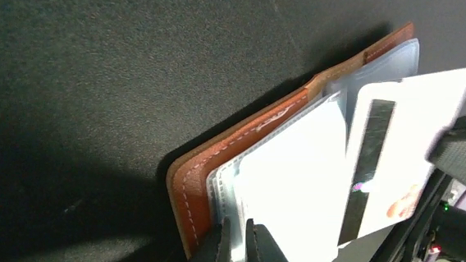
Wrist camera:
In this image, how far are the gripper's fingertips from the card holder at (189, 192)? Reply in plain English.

2.5 cm, roughly.

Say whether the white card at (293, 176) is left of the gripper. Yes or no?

no

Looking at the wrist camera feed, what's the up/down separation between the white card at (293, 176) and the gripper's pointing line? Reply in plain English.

Looks like 1.0 cm up.

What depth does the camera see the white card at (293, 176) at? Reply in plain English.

That's 10.8 cm.

